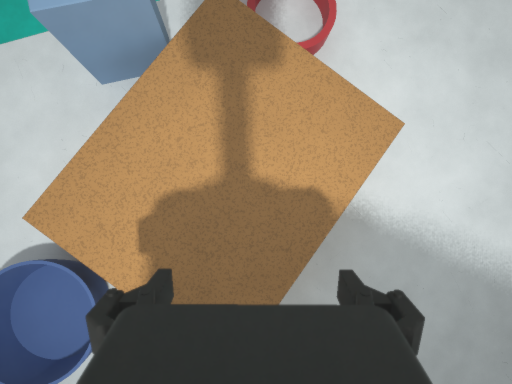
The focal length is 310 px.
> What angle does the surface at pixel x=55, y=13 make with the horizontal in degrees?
90
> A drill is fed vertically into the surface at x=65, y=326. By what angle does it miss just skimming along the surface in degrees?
90
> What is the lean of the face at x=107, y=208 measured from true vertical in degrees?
90
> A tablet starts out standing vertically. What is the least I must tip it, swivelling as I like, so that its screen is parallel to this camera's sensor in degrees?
84
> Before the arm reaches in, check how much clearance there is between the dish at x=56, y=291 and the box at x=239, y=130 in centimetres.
1.6
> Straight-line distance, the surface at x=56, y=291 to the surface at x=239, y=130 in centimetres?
22.9
